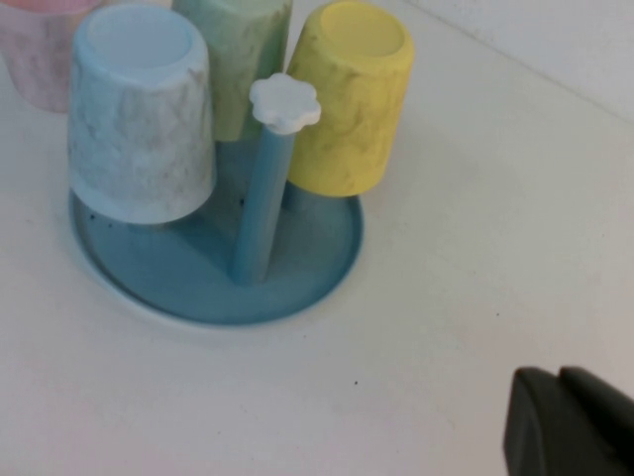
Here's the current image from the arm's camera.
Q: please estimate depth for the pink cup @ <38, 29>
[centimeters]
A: It's about 36.3 cm away.
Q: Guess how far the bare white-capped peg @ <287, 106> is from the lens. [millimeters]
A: I'd say 265 mm.
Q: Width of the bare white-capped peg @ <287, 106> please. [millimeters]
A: Roughly 31 mm.
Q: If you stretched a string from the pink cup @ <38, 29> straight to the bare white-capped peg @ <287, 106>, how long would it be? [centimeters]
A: They're about 19.5 cm apart.
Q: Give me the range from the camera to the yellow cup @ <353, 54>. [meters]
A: Maybe 0.294 m.
